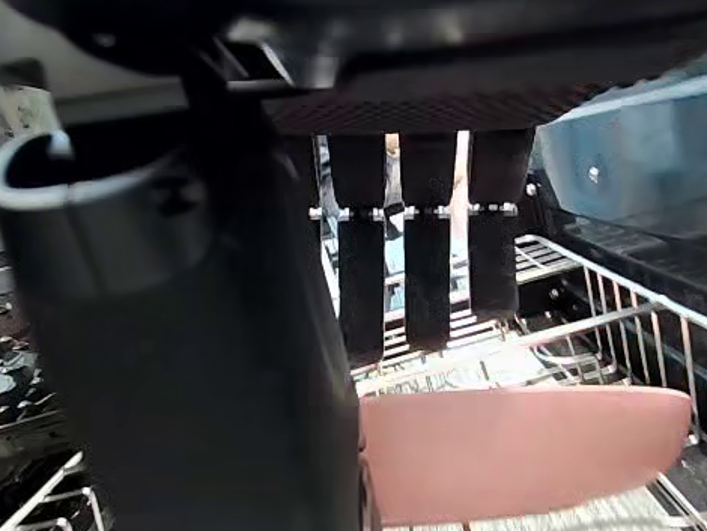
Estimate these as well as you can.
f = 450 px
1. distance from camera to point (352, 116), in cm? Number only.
8
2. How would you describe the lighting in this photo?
Harsh, with bright highlights and deep shadows
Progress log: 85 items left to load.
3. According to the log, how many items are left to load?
85 items
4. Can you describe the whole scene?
Large black gripper parts fill the left side and top of the view, with dark strips hanging down in the middle. A smooth pink object sticks out towards the lower right. Behind it is a light-coloured wire rack, with a dark and bluish surface on the right.
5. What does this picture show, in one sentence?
A close-up view past dark gripper parts shows a smooth pink object in front of a metal wire rack.
